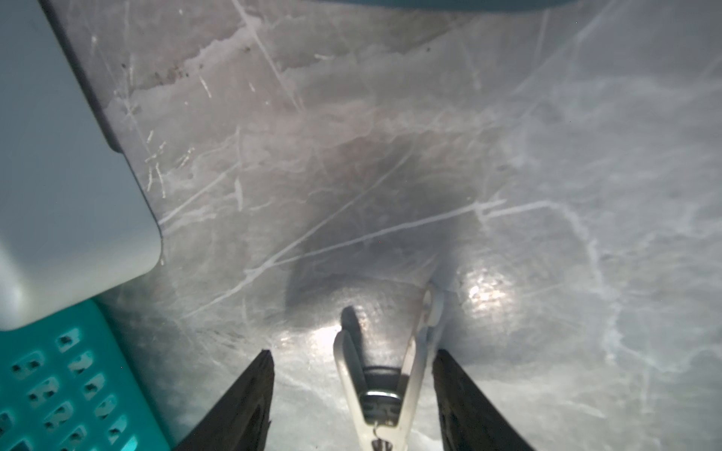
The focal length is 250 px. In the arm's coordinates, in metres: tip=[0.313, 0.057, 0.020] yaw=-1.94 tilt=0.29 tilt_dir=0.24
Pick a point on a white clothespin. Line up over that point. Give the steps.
White clothespin: at (384, 375)
Going straight down, the gripper lands at: (358, 349)
Gap right in the image ~ 0.012 m
Gap up in the image ~ -0.011 m
Image right, in the arm's axes = (cos(yaw), sin(yaw)) = (cos(-1.94), sin(-1.94)) = (-0.361, -0.933)
Image up, in the arm's axes = (-sin(yaw), cos(yaw)) = (0.933, -0.361)
Move = gap right * image right + gap up * image up = 0.012 * (-0.361, -0.933) + (-0.011) * (0.933, -0.361) = (-0.015, -0.007) m
Goal = tip + move = (0.313, 0.057) + (-0.015, -0.007) = (0.298, 0.050) m
Length of the move = sqrt((-0.015)**2 + (-0.007)**2) = 0.017 m
Already lined up (within 0.02 m)? 0.017 < 0.02, so yes
